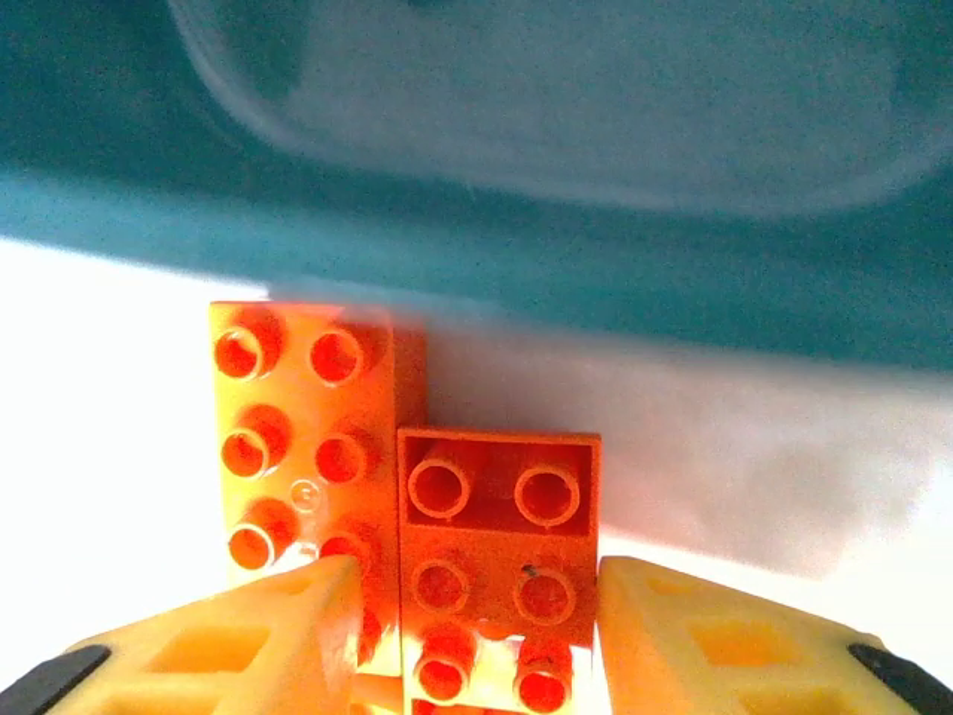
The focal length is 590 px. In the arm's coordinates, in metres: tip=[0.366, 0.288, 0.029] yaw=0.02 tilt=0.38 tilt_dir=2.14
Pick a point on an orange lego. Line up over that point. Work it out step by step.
Orange lego: at (496, 522)
Going straight down, the gripper lands at: (480, 585)
Offset right in the image ≈ 0.003 m
Offset up in the image ≈ 0.012 m
Image right, in the arm's axes = (cos(yaw), sin(yaw)) = (cos(0.02), sin(0.02)) = (1.000, 0.020)
Image up, in the arm's axes = (-sin(yaw), cos(yaw)) = (-0.020, 1.000)
Move = offset right × image right + offset up × image up = 0.003 × (1.000, 0.020) + 0.012 × (-0.020, 1.000) = (0.003, 0.012) m
New position = tip + move = (0.366, 0.288) + (0.003, 0.012) = (0.369, 0.300) m
Length of the move = √(0.003² + 0.012²) = 0.012 m
Already lined up (within 0.02 m)? 0.012 < 0.02, so yes
